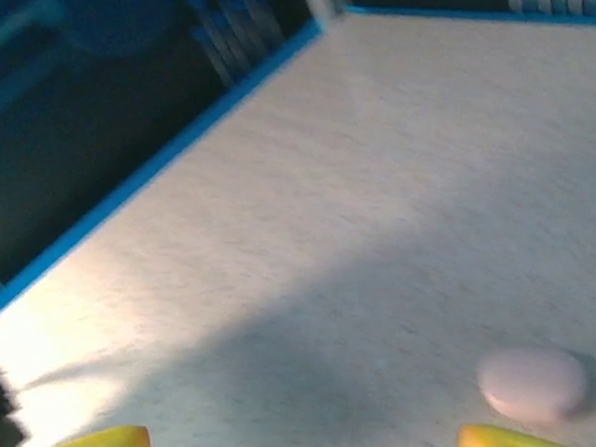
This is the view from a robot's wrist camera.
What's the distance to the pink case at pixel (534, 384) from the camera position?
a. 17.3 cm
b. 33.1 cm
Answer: b.
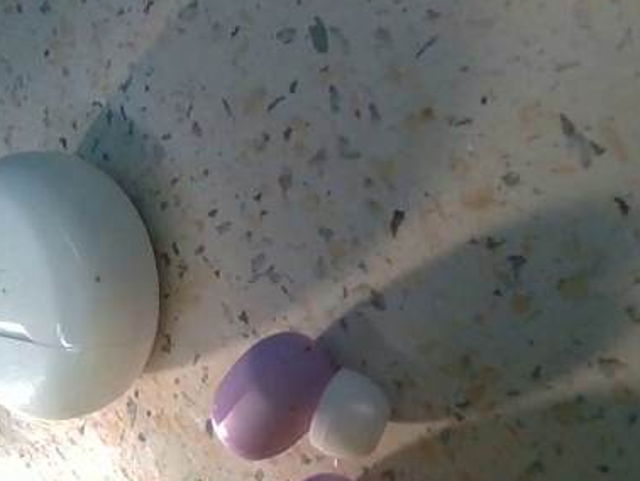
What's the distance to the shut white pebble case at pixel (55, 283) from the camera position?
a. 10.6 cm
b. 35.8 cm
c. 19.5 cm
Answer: a.
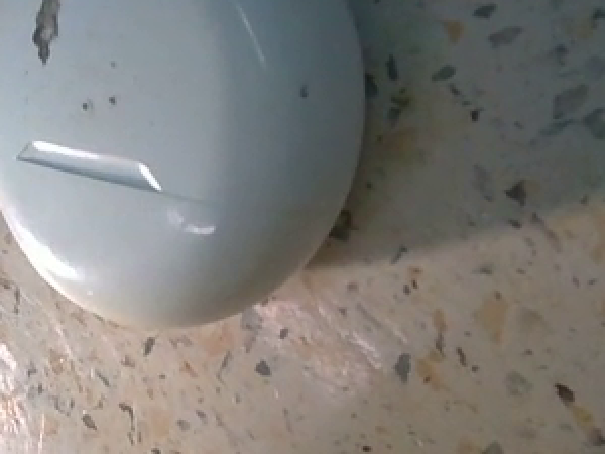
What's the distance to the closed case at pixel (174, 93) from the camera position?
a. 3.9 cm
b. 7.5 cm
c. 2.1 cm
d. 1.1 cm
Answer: b.
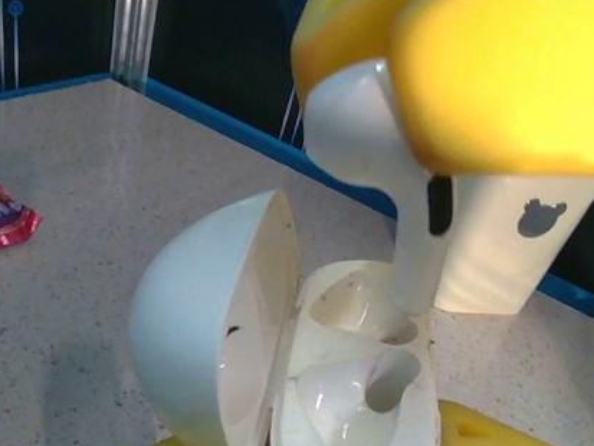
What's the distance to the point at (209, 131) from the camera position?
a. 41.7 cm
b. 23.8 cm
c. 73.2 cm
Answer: c.
